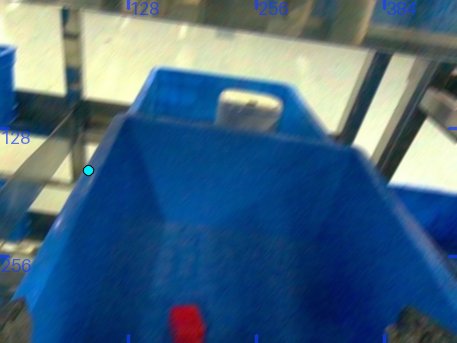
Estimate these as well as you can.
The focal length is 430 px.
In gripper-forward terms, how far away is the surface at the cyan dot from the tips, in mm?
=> 353 millimeters
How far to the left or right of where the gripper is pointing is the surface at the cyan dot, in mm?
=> left: 107 millimeters
